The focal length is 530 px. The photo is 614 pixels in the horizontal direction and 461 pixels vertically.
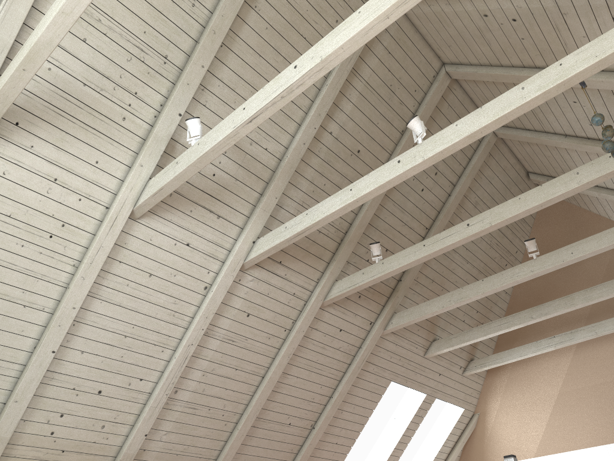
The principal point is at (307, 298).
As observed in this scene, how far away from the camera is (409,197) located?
10.1 ft

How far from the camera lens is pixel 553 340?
382cm

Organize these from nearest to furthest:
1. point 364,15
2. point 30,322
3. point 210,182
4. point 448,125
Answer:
point 364,15
point 30,322
point 210,182
point 448,125

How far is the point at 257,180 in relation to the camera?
96.4 inches

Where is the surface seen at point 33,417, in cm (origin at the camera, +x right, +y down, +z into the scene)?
(-118, 51, 228)

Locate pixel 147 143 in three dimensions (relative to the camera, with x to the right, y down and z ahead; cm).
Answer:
(-63, -61, 207)

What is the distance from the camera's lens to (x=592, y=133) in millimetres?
2713

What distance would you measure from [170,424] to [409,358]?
5.75ft

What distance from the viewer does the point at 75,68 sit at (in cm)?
186

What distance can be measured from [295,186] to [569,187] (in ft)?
3.99

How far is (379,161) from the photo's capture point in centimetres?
283

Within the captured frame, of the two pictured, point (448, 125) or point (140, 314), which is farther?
point (448, 125)

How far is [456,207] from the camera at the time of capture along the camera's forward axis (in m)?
3.35

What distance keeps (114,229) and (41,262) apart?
0.30 metres

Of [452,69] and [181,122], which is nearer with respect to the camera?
[181,122]

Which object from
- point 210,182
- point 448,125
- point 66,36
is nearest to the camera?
point 66,36

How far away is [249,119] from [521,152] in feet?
7.52

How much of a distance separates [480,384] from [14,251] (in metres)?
3.68

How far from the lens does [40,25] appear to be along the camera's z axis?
1.48 m

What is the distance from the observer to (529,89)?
1769 millimetres

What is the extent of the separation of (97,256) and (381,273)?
4.51ft

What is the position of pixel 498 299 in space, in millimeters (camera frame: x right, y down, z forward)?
(1481, 1, 4075)

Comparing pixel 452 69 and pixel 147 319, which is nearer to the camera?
pixel 147 319
